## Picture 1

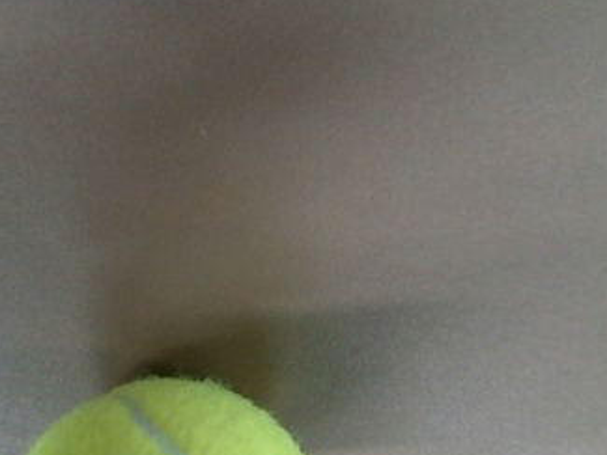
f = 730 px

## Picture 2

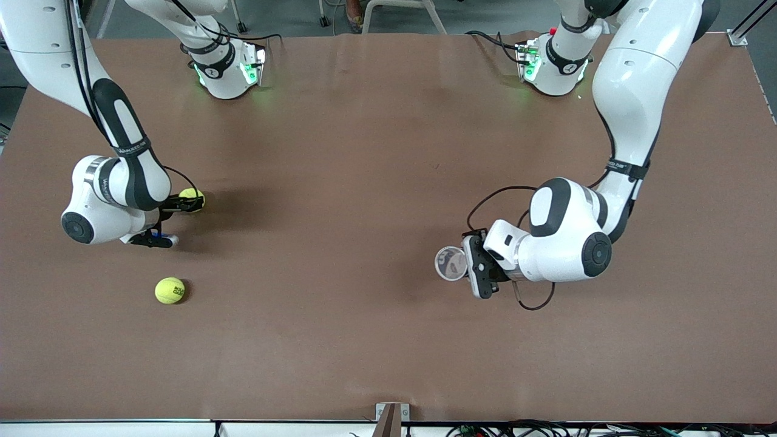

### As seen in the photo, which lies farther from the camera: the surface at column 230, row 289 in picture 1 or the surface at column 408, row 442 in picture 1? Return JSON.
{"result": "surface at column 408, row 442 in picture 1"}

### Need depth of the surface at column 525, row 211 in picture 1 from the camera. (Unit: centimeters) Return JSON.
{"result_cm": 14.4}

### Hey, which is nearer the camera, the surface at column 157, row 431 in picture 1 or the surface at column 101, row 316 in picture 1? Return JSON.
{"result": "surface at column 157, row 431 in picture 1"}

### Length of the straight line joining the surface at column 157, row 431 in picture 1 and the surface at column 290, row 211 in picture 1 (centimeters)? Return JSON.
{"result_cm": 4.9}

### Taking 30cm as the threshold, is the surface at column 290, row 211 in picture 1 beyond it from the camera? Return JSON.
{"result": false}

